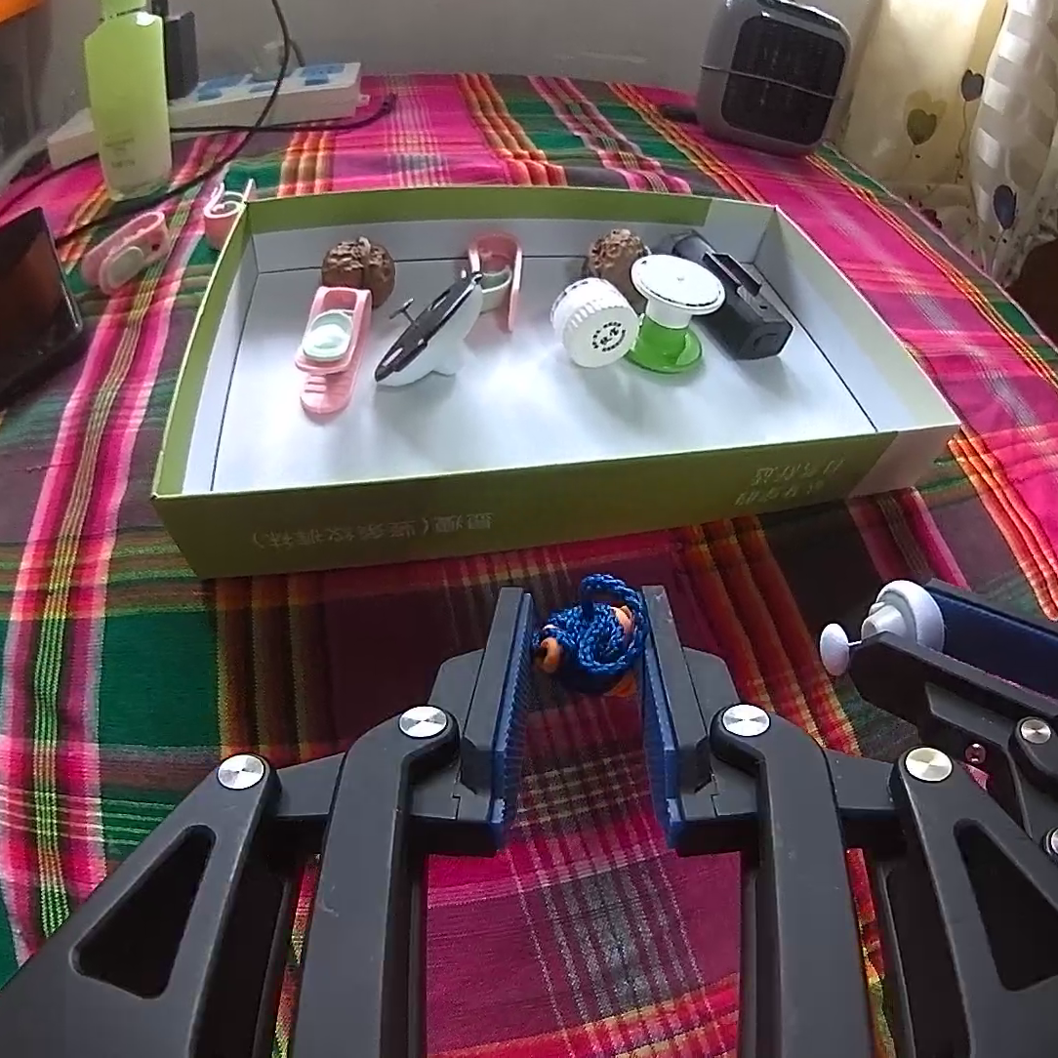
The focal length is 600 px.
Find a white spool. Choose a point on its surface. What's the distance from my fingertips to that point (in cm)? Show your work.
Where the fingertips would meet: pixel (578, 609), depth ≈ 13.1 cm
White spool: pixel (592, 319), depth ≈ 19.4 cm
Forward = object depth − fingertip depth = 19.4 − 13.1 = 6.3 cm
Right of the fingertips ≈ 0.5 cm
Down from the fingertips ≈ -7.9 cm
Total distance = √(forward² + right² + down²) = √(6.3² + 0.5² + (-7.9)²) = 10.1 cm
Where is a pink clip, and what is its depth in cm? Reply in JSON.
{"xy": [138, 245], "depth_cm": 20.7}
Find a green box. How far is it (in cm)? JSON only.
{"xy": [528, 447], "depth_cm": 18.5}
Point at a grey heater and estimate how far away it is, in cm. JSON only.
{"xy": [777, 56], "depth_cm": 36.9}
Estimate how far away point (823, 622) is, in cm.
16.2
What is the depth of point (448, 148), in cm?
33.1
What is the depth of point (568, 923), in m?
0.10
